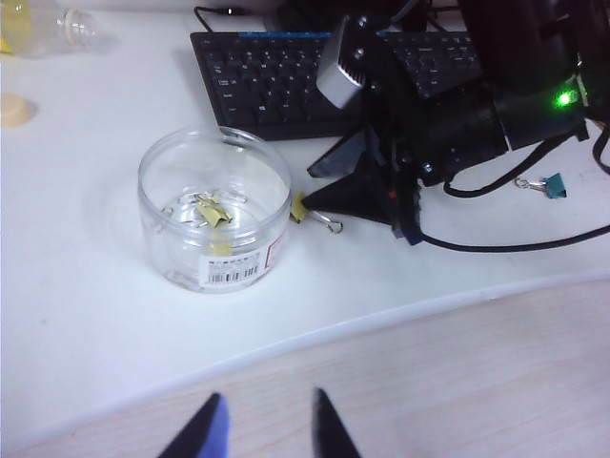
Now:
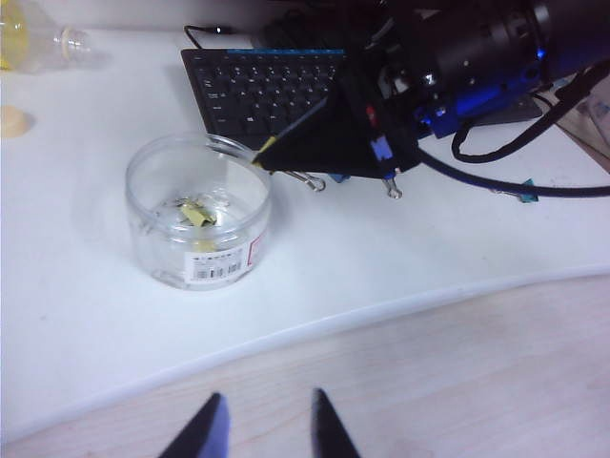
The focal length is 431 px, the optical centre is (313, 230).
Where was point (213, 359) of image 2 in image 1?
[227, 367]
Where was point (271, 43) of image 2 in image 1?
[285, 25]
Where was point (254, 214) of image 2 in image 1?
[275, 216]
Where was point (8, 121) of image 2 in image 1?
[10, 110]
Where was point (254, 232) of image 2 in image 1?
[273, 234]
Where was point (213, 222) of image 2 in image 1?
[228, 220]
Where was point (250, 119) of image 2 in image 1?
[262, 108]
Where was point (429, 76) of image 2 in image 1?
moved
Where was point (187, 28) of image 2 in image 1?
[196, 9]
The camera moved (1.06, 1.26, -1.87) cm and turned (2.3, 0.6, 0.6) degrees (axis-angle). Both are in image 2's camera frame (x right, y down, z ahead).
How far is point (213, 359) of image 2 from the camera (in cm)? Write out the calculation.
Same point in image 1: (227, 367)
Lens distortion: small
With the camera's turn undone = (227, 367) rotated by (-2.3, -0.6, -0.6) degrees = (223, 388)
Disparity in y = 388 - 359 = 29 px
Pixels from centre = 388 - 230 = 158 px
Depth = (focal length · move down - pixels from centre · move ahead) / disparity = (431 · 1.26 - 158 · (-1.87)) / 29 = (543.06 - (-295.46)) / 29 = 838.52 / 29 = 28.9 cm
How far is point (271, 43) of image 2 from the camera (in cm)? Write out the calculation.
Same point in image 1: (285, 25)
Lens distortion: small
With the camera's turn undone = (285, 25) rotated by (-2.3, -0.6, -0.6) degrees = (279, 46)
Disparity in x = 279 - 271 = 8 px, too small to triangulate
Depth by eye ≈ 54.3 cm
